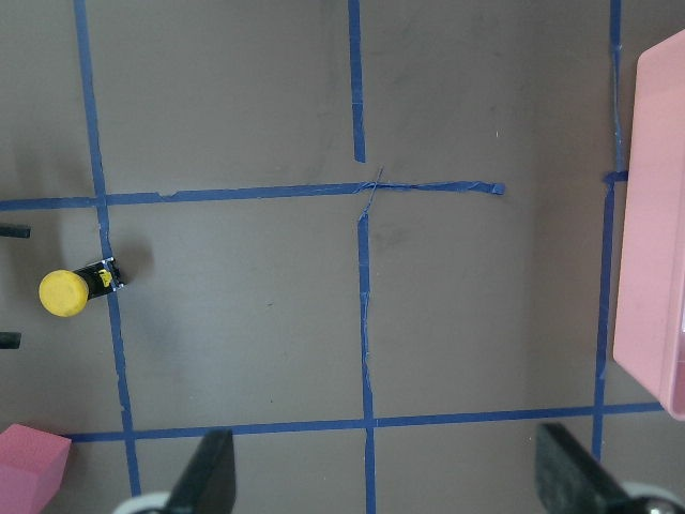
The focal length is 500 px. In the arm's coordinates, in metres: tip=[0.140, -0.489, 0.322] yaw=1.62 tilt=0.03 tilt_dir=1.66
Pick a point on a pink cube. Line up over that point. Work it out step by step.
Pink cube: at (32, 454)
Going straight down, the gripper lands at: (350, 284)
Offset right in the picture ≈ -0.304 m
Offset up in the picture ≈ -0.148 m
Picture right, in the arm's axes = (cos(yaw), sin(yaw)) = (cos(1.62), sin(1.62)) = (-0.049, 0.999)
Picture up, in the arm's axes = (-sin(yaw), cos(yaw)) = (-0.999, -0.049)
Move = offset right * picture right + offset up * picture up = -0.304 * (-0.049, 0.999) + (-0.148) * (-0.999, -0.049) = (0.163, -0.296) m
Target = tip + move = (0.140, -0.489) + (0.163, -0.296) = (0.303, -0.785) m
Length of the move = sqrt(0.163^2 + (-0.296)^2) = 0.338 m
Already lined up (within 0.02 m)? 0.338 >= 0.02, so no
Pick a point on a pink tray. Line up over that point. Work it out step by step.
Pink tray: at (650, 323)
Going straight down, the gripper lands at: (350, 284)
Offset right in the picture ≈ 0.259 m
Offset up in the picture ≈ -0.033 m
Picture right, in the arm's axes = (cos(yaw), sin(yaw)) = (cos(1.62), sin(1.62)) = (-0.049, 0.999)
Picture up, in the arm's axes = (-sin(yaw), cos(yaw)) = (-0.999, -0.049)
Move = offset right * picture right + offset up * picture up = 0.259 * (-0.049, 0.999) + (-0.033) * (-0.999, -0.049) = (0.020, 0.260) m
Target = tip + move = (0.140, -0.489) + (0.020, 0.260) = (0.160, -0.229) m
Length of the move = sqrt(0.020^2 + 0.260^2) = 0.261 m
Already lined up (within 0.02 m)? 0.261 >= 0.02, so no
